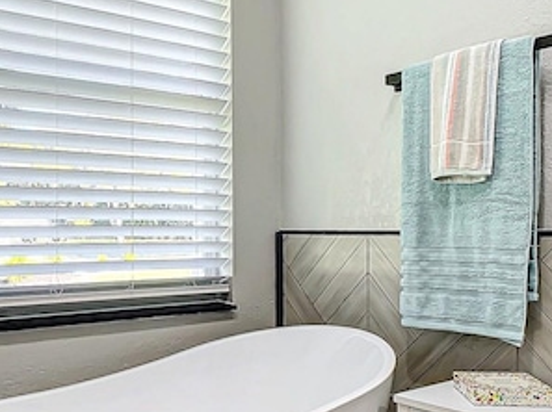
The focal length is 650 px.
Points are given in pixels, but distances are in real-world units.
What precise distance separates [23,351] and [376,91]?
152 cm

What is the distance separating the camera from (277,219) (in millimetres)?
2806

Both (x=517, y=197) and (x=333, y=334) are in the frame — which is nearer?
(x=517, y=197)

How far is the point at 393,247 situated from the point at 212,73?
101 cm

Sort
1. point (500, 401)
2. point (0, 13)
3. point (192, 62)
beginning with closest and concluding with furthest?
point (500, 401) < point (0, 13) < point (192, 62)

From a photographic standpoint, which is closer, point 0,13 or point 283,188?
point 0,13

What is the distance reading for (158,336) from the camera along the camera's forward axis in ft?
7.83

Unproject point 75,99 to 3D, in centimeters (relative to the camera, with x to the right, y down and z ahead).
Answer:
(-70, -37, 220)

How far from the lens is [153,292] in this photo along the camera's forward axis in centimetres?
241

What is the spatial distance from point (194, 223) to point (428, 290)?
3.07 feet

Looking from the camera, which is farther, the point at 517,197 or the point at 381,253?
the point at 381,253

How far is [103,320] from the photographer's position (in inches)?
86.9

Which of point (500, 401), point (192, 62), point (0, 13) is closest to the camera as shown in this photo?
point (500, 401)

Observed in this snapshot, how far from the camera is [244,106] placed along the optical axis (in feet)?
8.88

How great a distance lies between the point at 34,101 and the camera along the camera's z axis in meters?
2.10

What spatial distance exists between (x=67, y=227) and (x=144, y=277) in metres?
0.37

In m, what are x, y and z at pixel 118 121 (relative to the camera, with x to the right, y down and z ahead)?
(-0.58, -0.31, 2.31)

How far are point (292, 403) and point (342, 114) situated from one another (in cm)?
109

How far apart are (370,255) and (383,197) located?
0.70 ft

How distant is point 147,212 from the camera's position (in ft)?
7.84

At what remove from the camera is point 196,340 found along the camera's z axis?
2.50m

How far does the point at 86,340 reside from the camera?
2189mm

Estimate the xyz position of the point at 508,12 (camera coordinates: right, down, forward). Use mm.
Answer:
(674, -571, 2015)
